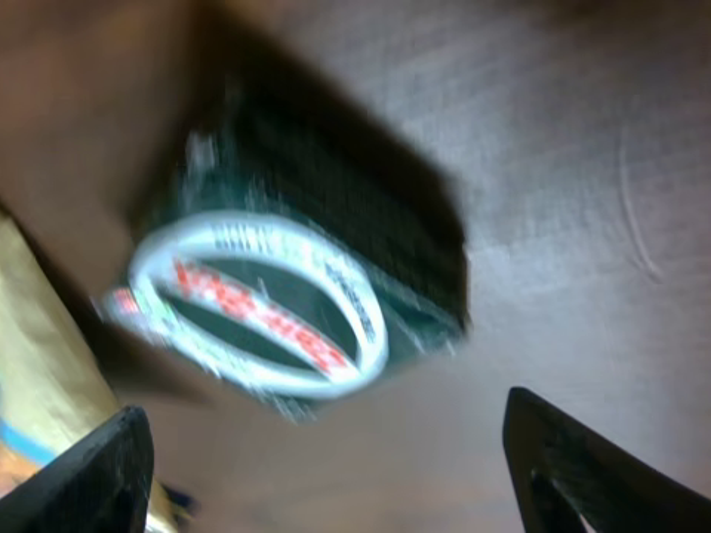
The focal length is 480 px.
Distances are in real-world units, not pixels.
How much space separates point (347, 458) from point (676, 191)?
14.9 cm

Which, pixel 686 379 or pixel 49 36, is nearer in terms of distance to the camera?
pixel 49 36

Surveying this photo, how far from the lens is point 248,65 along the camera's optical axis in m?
0.09

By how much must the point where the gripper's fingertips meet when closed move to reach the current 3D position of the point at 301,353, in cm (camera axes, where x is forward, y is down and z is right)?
(1.2, -1.5, -0.4)

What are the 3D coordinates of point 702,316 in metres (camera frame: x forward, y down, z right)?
(0.117, 0.011, 0.080)

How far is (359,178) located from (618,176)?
50 mm

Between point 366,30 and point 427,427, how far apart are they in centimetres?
13.0

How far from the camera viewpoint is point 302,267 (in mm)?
90

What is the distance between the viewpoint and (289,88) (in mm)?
92

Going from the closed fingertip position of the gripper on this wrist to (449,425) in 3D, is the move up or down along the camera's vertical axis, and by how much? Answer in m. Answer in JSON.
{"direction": "down", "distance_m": 0.019}

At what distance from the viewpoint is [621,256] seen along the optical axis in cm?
10.8

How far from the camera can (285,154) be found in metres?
0.09

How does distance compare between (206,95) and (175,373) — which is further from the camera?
(175,373)

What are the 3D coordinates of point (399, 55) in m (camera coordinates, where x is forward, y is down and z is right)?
(0.085, -0.037, 0.008)

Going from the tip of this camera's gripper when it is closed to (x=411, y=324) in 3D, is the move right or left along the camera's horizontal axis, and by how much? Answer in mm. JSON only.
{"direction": "right", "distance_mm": 19}

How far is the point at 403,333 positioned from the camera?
9.9cm

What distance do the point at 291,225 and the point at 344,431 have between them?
0.12 m

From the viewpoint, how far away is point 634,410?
0.477ft

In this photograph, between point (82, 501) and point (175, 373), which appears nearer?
point (82, 501)

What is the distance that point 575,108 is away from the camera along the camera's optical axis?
0.09 metres

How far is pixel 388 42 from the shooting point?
84 millimetres

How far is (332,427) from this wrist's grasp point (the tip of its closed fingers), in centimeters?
8.8

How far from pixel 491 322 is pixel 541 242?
0.093ft

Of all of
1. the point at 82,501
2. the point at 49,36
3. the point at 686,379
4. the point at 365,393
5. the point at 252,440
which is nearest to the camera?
the point at 82,501

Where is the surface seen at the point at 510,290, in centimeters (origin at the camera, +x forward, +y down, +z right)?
(12.0, 0.6, 3.7)

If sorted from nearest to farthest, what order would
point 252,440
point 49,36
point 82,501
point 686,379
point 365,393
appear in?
point 82,501 → point 49,36 → point 686,379 → point 365,393 → point 252,440

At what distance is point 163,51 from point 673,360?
140mm
